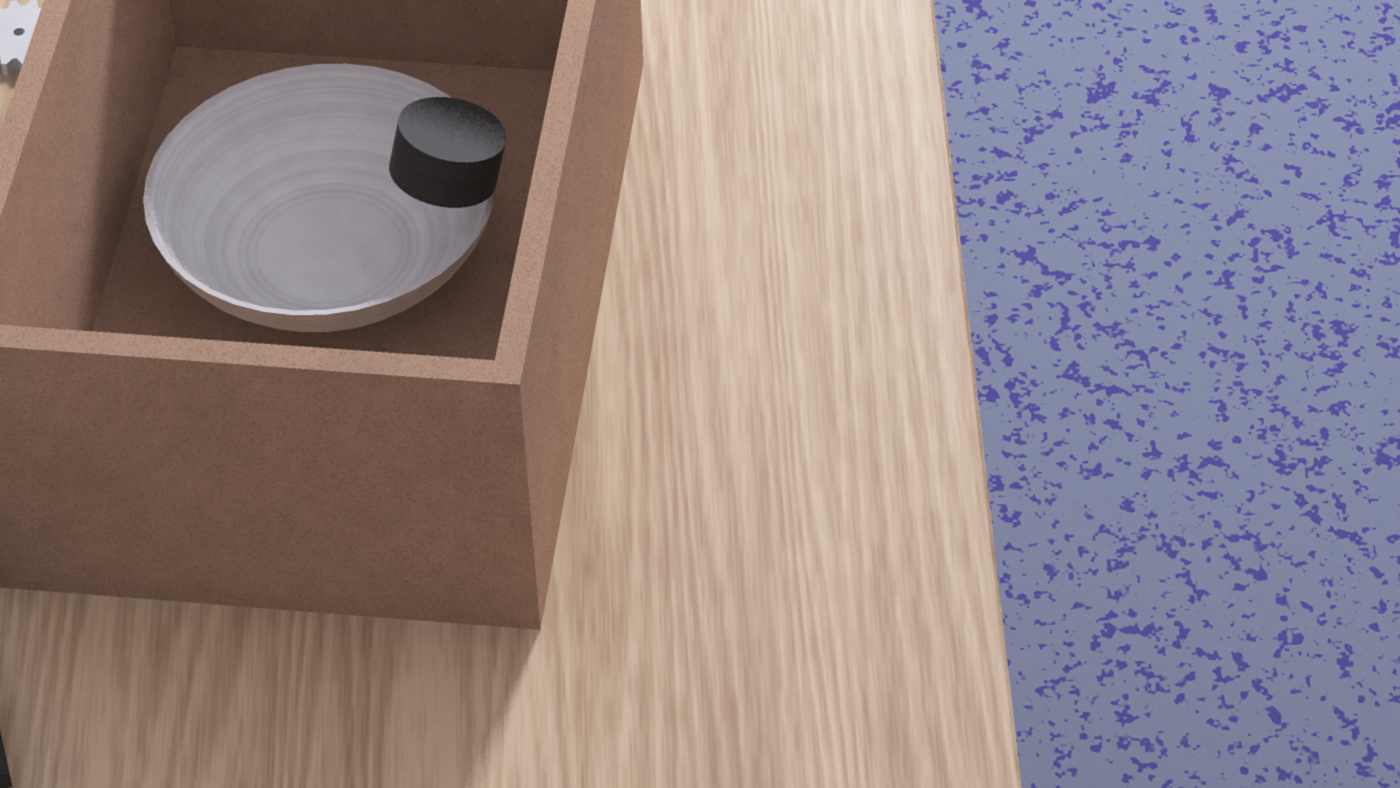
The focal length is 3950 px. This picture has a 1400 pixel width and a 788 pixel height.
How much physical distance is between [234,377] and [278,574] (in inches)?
5.32

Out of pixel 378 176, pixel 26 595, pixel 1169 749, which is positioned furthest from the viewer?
pixel 1169 749

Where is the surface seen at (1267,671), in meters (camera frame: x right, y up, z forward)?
(0.384, -0.188, 2.670)

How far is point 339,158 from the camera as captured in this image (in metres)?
2.012

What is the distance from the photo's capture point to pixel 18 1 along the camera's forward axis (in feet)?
6.945

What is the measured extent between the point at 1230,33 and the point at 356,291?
129.2 centimetres

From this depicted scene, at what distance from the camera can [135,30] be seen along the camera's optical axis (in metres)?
1.995

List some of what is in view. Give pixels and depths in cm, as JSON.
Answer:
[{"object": "bowl", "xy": [303, 202], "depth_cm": 200.1}]

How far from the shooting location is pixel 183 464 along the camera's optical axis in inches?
69.43

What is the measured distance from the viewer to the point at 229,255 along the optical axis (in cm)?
197.4

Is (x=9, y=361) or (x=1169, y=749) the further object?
(x=1169, y=749)

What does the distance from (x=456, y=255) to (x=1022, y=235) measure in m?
1.097

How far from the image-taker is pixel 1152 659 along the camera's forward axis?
2679 millimetres

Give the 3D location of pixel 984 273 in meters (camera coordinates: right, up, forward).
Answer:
(0.211, 0.089, 2.922)

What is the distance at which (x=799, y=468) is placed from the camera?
74.22 inches

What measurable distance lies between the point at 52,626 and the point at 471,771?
21.6cm

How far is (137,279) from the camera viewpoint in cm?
197.4

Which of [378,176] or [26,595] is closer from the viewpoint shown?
[26,595]
